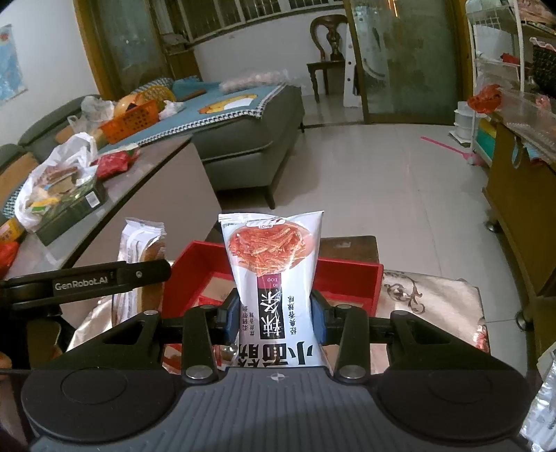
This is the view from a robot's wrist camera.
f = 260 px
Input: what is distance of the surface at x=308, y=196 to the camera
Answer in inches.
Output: 40.9 in
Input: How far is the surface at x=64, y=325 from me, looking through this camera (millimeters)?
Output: 332 mm
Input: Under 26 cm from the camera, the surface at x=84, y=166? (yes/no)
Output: no
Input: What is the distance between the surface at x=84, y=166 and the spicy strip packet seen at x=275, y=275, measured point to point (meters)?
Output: 0.780 m
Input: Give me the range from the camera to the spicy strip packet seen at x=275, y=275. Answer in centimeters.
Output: 13.1 cm
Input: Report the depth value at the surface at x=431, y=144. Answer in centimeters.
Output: 117.9 cm
